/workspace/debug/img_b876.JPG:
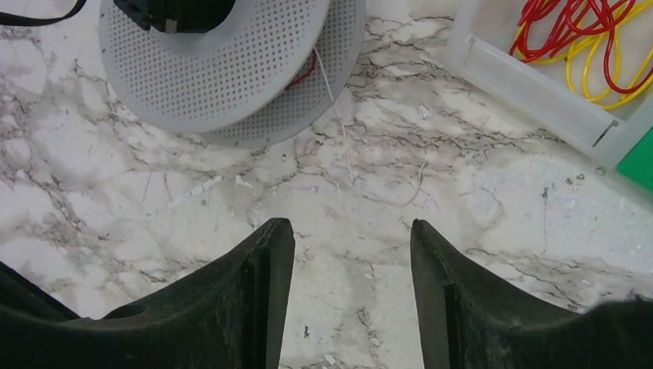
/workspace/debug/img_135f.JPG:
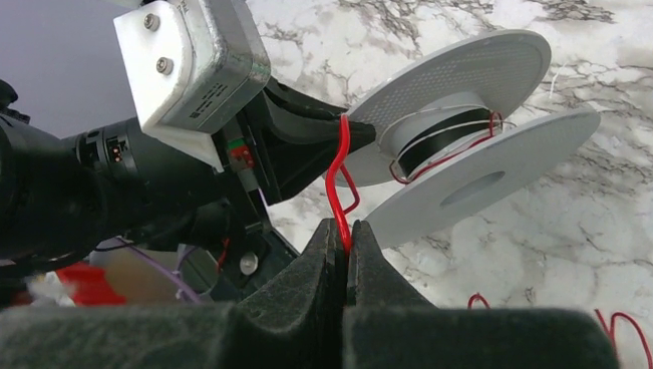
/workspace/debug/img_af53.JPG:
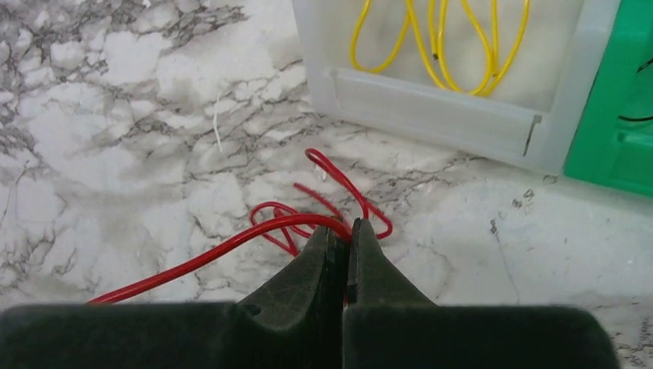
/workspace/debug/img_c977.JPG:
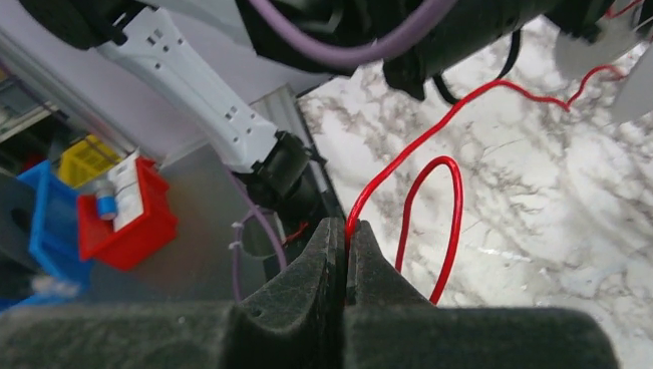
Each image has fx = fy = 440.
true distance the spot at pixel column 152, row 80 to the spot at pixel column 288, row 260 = 290 mm
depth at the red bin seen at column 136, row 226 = 667 mm
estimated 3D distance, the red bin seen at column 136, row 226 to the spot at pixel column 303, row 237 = 252 mm
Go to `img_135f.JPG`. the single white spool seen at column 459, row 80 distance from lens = 278 mm
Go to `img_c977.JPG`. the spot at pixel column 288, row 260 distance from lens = 603 mm
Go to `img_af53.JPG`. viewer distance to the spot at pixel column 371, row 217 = 236 mm
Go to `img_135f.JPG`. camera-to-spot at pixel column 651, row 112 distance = 340 mm
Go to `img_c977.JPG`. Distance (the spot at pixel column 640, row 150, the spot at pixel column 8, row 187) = 906 mm
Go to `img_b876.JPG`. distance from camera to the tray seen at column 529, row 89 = 241 mm
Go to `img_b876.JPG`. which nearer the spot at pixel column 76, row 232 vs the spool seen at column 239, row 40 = the spool seen at column 239, row 40
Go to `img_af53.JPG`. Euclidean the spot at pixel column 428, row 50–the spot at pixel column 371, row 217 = 95 mm
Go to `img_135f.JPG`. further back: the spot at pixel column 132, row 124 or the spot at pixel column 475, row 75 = the spot at pixel column 475, row 75
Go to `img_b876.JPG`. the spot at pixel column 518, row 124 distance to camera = 279 mm
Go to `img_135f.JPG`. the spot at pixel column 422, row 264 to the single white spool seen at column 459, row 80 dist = 218 mm
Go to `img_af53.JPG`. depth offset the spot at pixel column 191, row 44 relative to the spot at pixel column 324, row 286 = 211 mm
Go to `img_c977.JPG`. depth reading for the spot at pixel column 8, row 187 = 727 mm
